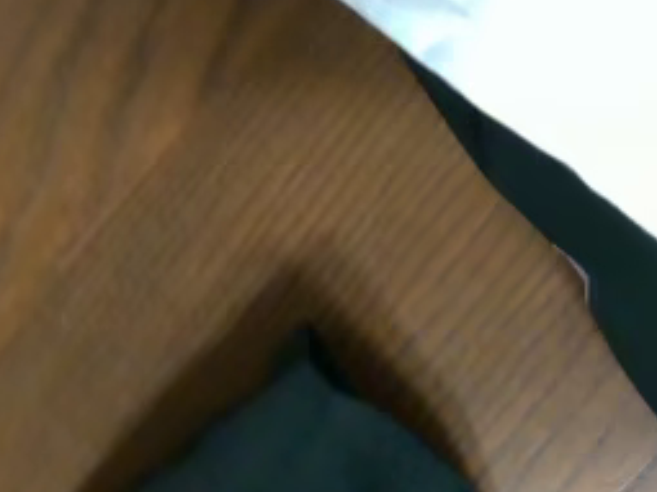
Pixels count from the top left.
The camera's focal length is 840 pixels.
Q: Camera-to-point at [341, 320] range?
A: about 23.1 cm
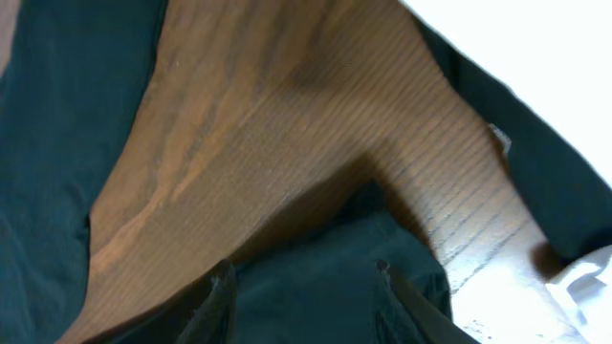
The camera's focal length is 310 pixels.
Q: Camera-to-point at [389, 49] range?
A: about 16.8 cm
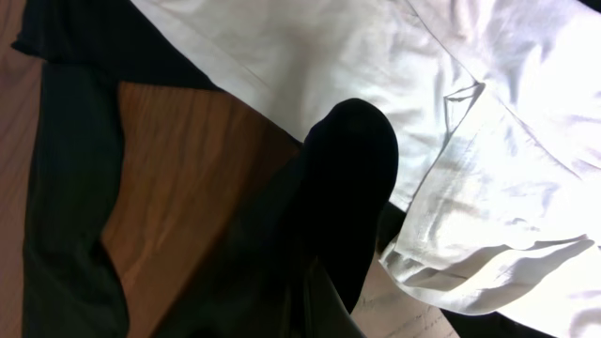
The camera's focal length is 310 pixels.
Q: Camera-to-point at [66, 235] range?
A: about 34.7 cm
